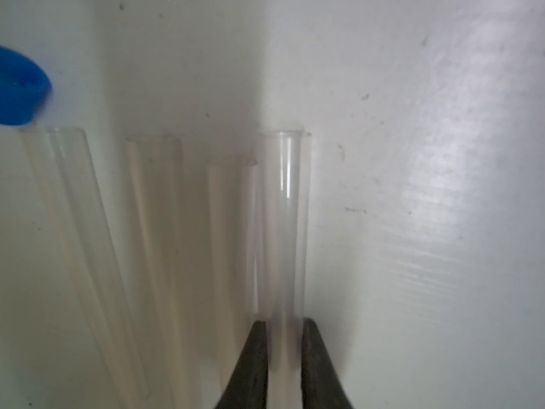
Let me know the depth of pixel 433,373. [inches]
About 3.4 in
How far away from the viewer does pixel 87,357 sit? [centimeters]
About 14.1 cm
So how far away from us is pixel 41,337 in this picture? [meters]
About 0.145 m
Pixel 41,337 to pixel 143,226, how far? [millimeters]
About 119 mm
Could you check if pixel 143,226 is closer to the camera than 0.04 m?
No
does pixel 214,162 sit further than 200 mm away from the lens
No
